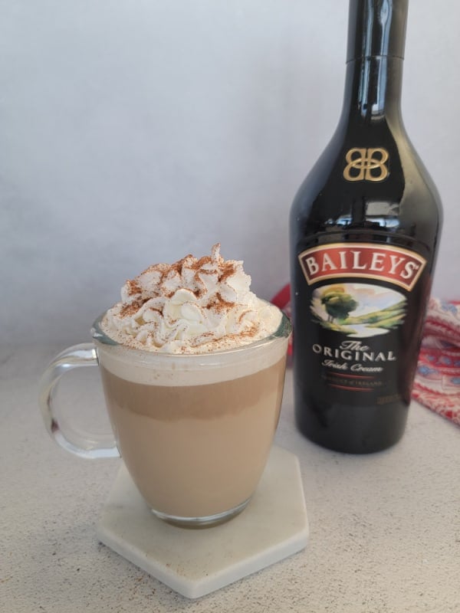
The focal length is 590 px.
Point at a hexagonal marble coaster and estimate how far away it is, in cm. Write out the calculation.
Location: (210, 544)
Edge pixels: (101, 541), (307, 518)
Size in pixels = √((307 − 101)² + (541 − 518)²) = 207 px
Actual size ≈ 9.9 cm
Distance = focal length × actual size ÷ size in pixels = 590 × 9.9 ÷ 207 = 28.2 cm
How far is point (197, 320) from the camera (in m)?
0.28
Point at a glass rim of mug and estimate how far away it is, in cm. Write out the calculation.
Location: (241, 348)
Edge pixels: (93, 339), (289, 336)
Size in pixels = √((289 − 93)² + (339 − 336)²) = 196 px
Actual size ≈ 9.4 cm
Distance = focal length × actual size ÷ size in pixels = 590 × 9.4 ÷ 196 = 28.3 cm
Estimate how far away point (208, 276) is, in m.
0.29
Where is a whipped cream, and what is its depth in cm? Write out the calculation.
Location: (190, 308)
Edge pixels: (106, 314), (273, 305)
Size in pixels = √((273 − 106)² + (314 − 305)²) = 167 px
Actual size ≈ 8.0 cm
Distance = focal length × actual size ÷ size in pixels = 590 × 8.0 ÷ 167 = 28.3 cm
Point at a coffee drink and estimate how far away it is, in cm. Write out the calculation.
Location: (185, 387)
Edge pixels: (178, 522), (192, 256)
Size in pixels = √((192 − 178)² + (522 − 256)²) = 266 px
Actual size ≈ 12.7 cm
Distance = focal length × actual size ÷ size in pixels = 590 × 12.7 ÷ 266 = 28.2 cm
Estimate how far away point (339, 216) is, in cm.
33.3
